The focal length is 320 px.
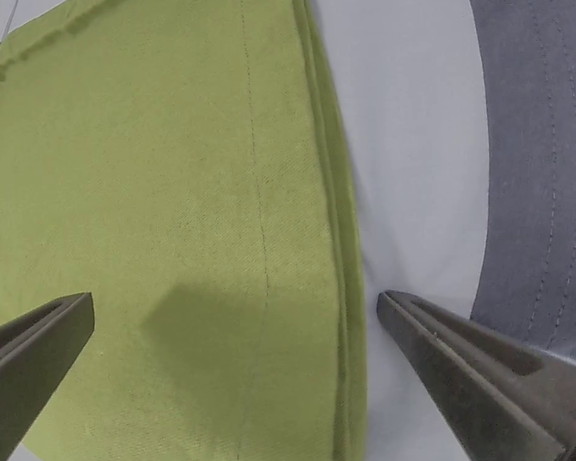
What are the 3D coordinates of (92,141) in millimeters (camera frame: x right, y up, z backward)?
(-95, 40, -133)

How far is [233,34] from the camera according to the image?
0.347ft

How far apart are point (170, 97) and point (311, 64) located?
61 millimetres

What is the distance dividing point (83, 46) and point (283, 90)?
0.133 metres

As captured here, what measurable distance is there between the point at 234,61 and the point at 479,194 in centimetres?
9.2

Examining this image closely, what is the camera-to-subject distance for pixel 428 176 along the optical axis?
0.281ft

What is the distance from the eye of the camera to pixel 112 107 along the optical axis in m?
0.129

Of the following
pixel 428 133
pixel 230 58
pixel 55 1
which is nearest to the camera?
pixel 428 133

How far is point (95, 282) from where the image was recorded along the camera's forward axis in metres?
0.129

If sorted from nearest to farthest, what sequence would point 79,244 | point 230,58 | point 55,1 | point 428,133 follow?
point 428,133
point 230,58
point 79,244
point 55,1

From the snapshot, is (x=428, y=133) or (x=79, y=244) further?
(x=79, y=244)

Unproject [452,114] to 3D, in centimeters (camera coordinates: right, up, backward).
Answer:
(4.7, 3.0, -8.2)

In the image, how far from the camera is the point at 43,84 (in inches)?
6.02

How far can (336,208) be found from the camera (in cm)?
9.4

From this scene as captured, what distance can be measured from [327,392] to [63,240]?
0.137 m

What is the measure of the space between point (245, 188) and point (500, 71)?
0.276 ft

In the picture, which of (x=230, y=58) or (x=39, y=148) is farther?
(x=39, y=148)

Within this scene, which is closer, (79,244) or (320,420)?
(320,420)

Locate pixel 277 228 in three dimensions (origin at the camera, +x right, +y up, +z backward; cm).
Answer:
(-0.3, 0.1, -9.7)

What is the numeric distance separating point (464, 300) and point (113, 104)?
157 millimetres

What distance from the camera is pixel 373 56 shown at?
9.1 cm

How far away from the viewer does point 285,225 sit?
0.316ft

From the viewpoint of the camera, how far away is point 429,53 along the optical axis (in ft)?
0.276
